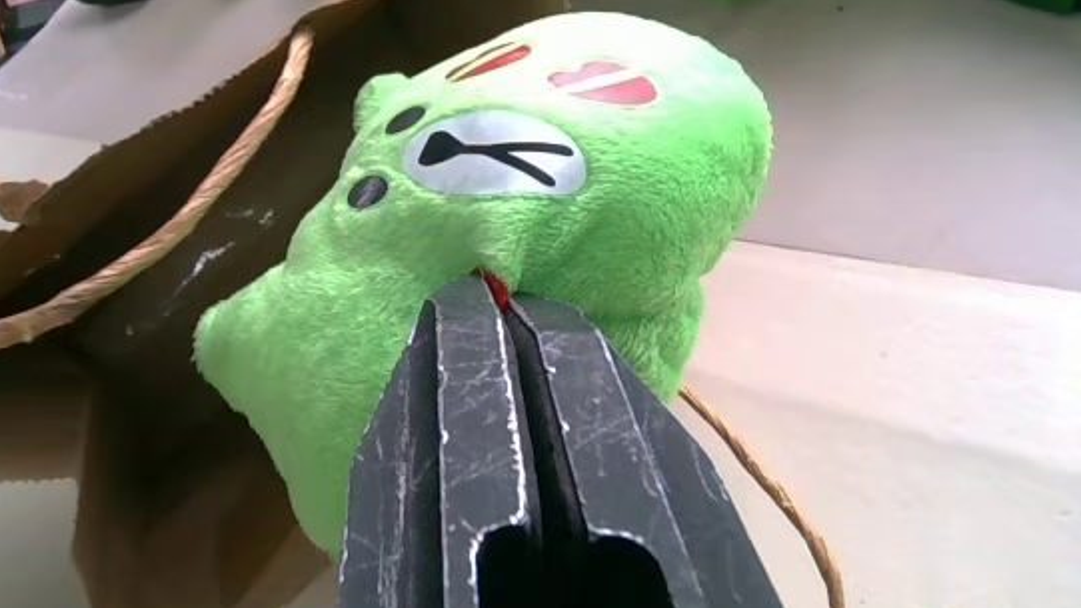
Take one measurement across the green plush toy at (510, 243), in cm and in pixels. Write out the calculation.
Real span ~ 10.5 cm
Edges: (211, 383), (767, 123)
Apparent span = sqrt((767 - 211)**2 + (383 - 123)**2) = 614 px
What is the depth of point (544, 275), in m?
0.11
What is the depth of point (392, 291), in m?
0.12
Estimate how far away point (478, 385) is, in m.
0.07
